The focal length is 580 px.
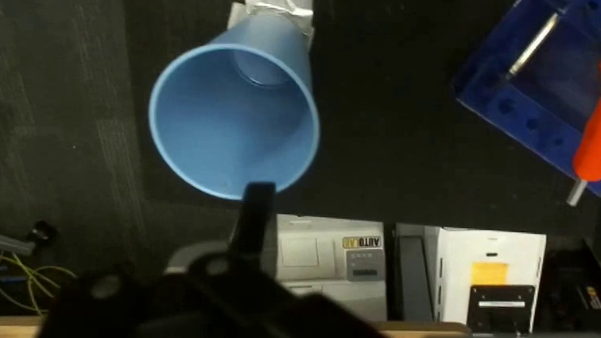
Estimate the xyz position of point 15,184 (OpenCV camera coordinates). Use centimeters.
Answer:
(-84.6, 4.6, 180.7)

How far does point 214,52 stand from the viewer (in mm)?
378

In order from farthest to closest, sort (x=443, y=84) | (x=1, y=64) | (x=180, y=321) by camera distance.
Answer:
1. (x=1, y=64)
2. (x=443, y=84)
3. (x=180, y=321)

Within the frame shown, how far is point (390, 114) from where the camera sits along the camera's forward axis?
477mm

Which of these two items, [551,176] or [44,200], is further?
[44,200]

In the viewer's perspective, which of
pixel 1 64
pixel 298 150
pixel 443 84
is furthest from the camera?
pixel 1 64

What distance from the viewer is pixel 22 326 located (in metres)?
0.805

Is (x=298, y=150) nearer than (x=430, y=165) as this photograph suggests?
Yes

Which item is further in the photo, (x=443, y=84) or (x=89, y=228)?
(x=89, y=228)

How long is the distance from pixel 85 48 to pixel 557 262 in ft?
4.272

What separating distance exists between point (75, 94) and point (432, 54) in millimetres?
1396

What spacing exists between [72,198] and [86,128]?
0.250m

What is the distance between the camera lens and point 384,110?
0.476 meters

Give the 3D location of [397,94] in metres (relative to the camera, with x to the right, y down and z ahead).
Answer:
(0.079, -0.060, 0.469)

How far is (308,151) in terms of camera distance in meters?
0.341

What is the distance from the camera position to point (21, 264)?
1.813m

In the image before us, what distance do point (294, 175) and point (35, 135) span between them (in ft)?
5.110

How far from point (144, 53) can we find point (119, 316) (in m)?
0.417

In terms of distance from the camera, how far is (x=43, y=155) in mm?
1742

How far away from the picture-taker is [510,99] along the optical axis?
0.393m

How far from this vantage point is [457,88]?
1.415 feet

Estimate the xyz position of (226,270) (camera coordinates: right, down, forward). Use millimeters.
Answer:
(-14, 19, 112)

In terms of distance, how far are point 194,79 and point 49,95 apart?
144.6 cm
